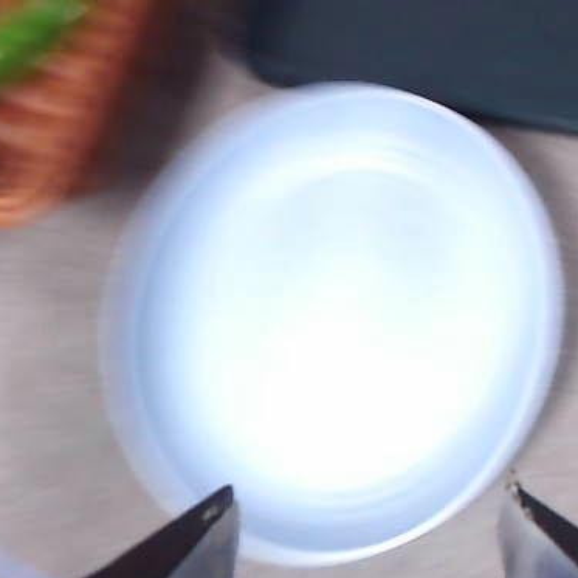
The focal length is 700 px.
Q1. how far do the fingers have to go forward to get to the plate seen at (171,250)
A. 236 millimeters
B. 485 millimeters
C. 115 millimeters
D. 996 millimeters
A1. A

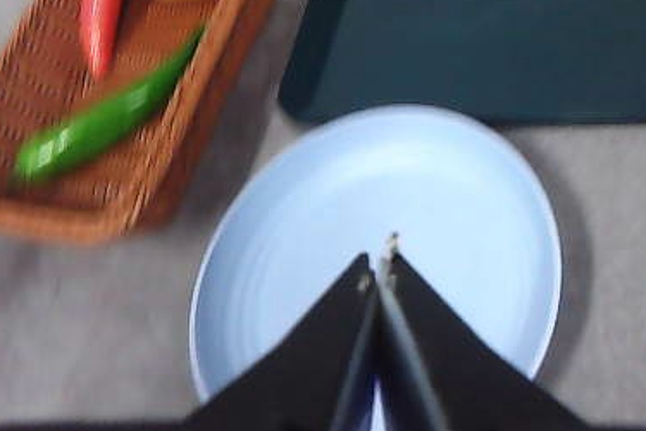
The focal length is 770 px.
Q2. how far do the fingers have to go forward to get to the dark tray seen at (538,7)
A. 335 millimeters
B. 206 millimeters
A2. A

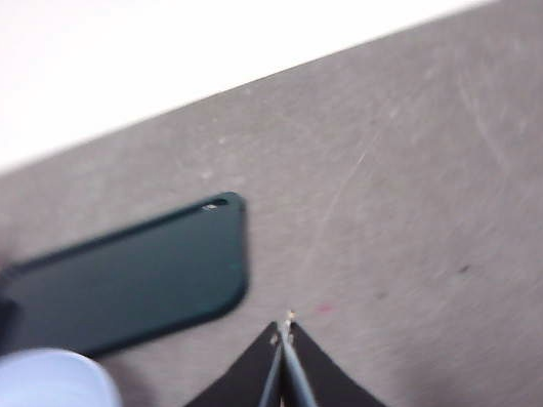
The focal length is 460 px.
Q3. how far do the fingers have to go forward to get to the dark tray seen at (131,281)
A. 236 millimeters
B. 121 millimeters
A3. A

